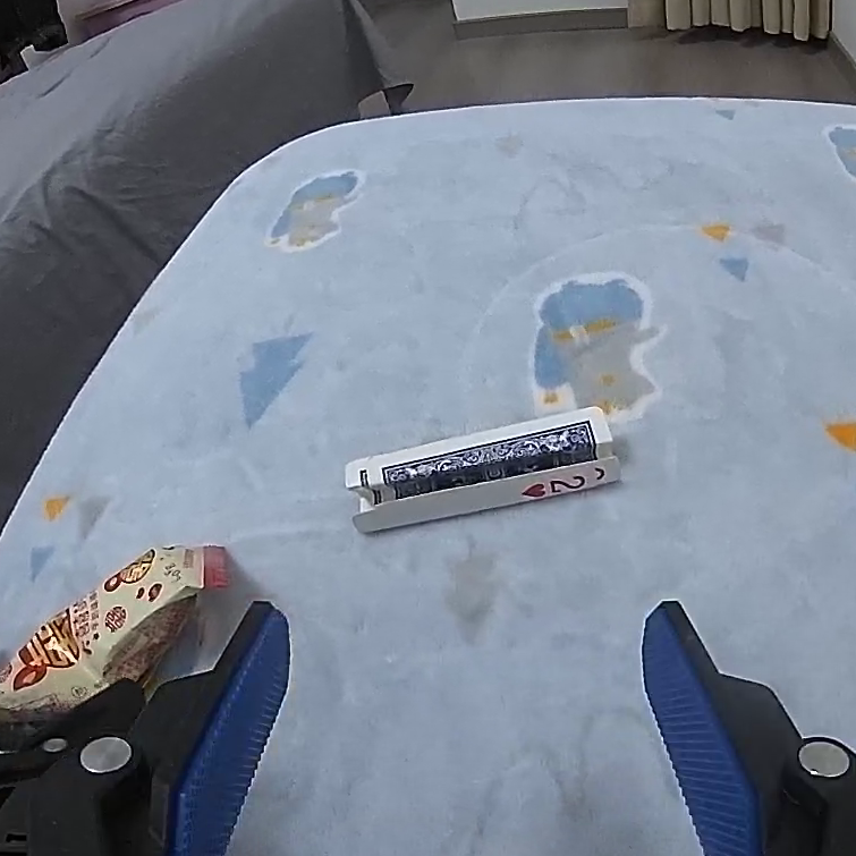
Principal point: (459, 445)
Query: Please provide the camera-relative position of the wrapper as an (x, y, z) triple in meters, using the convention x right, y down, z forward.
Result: (-0.129, 0.059, 0.217)
